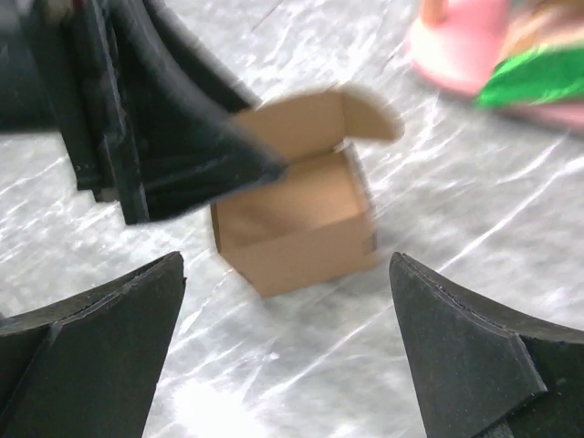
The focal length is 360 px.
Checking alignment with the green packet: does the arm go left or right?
right
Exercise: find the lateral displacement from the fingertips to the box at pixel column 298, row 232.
right: 0.5 cm
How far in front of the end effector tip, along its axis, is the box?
about 6.7 cm
